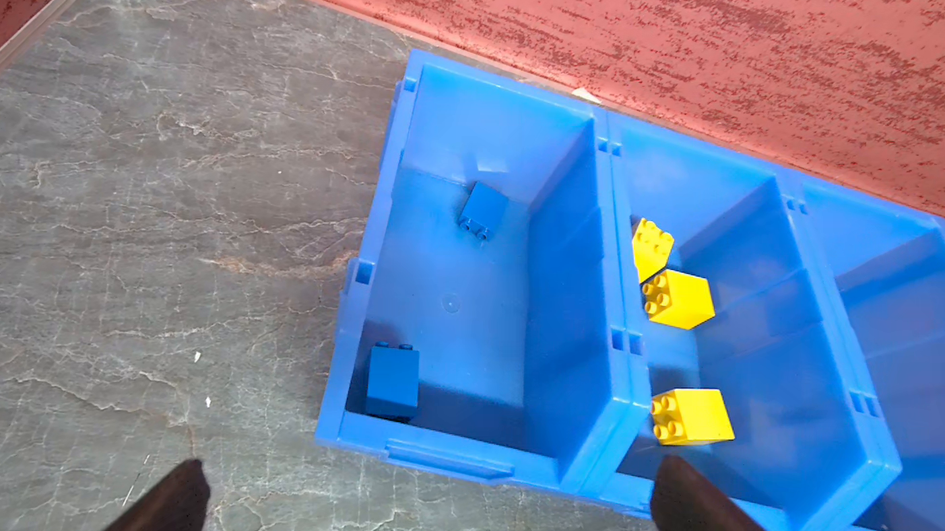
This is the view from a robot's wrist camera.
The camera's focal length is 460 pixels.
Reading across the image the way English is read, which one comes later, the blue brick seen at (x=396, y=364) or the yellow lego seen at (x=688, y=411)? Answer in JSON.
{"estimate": "the yellow lego"}
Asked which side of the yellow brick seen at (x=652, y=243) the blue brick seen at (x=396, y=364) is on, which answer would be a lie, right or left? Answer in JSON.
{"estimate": "right"}
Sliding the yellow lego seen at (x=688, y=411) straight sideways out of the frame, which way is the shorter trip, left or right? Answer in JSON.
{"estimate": "right"}
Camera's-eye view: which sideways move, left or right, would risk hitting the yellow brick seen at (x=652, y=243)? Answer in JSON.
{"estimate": "right"}
